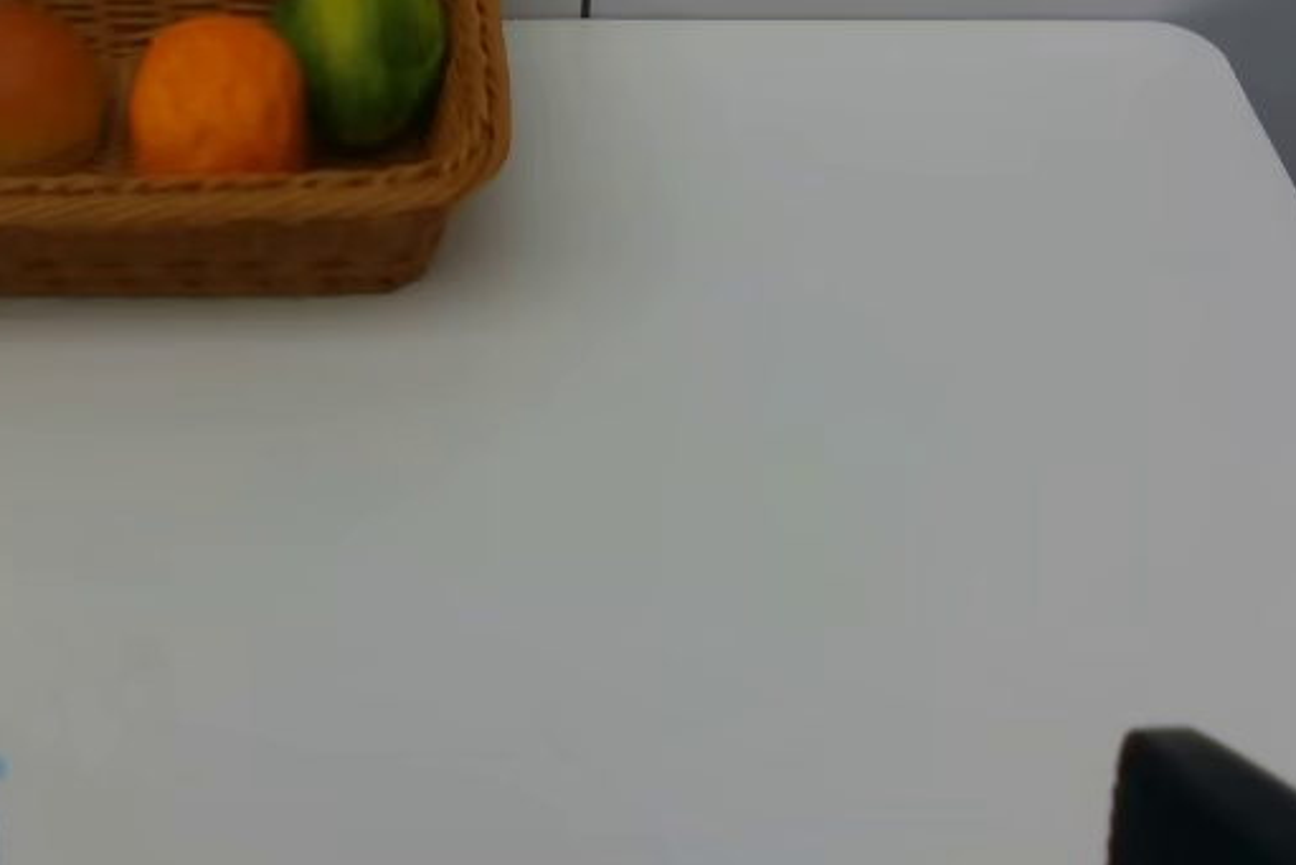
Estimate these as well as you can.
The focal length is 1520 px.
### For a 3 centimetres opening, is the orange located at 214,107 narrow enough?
No.

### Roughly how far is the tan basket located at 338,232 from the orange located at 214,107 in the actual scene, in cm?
5.5 centimetres.

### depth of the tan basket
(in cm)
50.0 centimetres.

